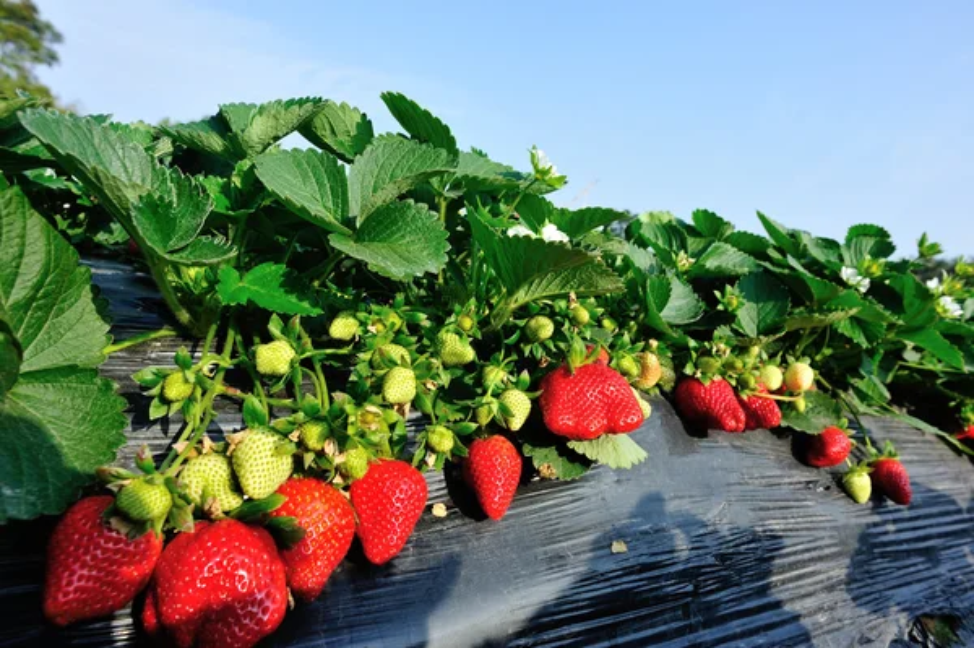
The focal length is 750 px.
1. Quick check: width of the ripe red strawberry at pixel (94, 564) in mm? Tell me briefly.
It's about 35 millimeters across.
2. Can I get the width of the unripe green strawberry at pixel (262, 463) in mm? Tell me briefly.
Around 22 millimeters, I'd say.
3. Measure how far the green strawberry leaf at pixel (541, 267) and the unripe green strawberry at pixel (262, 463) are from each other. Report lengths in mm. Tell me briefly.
Looks like 148 millimeters.
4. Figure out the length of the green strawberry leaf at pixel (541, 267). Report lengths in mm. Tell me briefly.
Probably 71 millimeters.
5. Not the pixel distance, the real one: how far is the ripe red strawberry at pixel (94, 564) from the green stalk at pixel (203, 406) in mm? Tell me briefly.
It comes to 73 millimeters.
